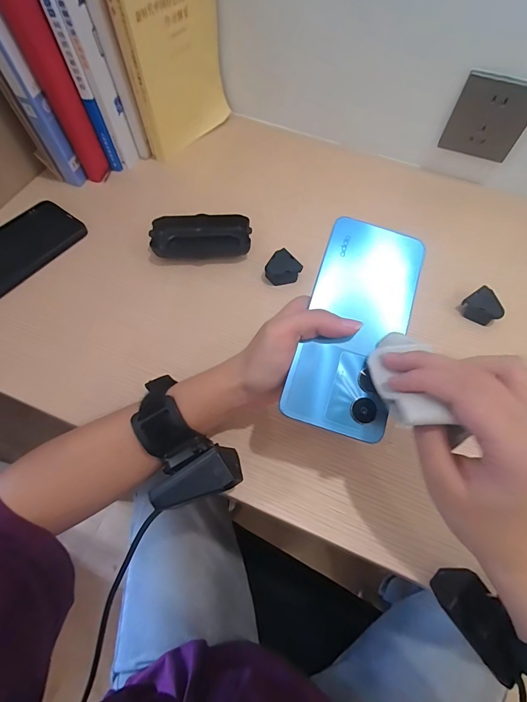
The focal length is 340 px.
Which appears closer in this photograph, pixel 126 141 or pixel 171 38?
pixel 171 38

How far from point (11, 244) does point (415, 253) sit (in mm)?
432

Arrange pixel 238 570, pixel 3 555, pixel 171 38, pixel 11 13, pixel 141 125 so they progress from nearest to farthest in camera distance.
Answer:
pixel 3 555
pixel 11 13
pixel 171 38
pixel 141 125
pixel 238 570

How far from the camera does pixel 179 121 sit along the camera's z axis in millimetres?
462

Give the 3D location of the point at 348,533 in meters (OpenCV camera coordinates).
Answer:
(0.071, 0.151, 0.281)

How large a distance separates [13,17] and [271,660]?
0.728 metres

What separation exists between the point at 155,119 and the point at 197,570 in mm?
611

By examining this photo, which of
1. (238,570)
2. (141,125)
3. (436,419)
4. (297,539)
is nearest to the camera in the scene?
(436,419)

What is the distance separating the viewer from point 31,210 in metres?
0.419

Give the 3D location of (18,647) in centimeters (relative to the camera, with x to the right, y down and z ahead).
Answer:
(-16.2, 19.6, 23.2)

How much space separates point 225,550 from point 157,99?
63.1cm

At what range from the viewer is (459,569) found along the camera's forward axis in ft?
0.821

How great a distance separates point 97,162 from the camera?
0.446 metres

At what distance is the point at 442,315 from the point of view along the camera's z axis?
37.3 centimetres

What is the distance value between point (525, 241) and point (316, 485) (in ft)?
1.321

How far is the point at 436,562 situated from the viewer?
10.34 inches

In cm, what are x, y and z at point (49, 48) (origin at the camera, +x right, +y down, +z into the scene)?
(-21.3, -30.3, 34.6)

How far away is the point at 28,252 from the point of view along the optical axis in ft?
1.288

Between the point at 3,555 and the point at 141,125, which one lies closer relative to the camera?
the point at 3,555

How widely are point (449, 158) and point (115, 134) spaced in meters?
0.443

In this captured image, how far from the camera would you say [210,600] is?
0.483 m

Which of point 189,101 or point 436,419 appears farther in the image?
point 189,101

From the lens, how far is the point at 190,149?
481 millimetres
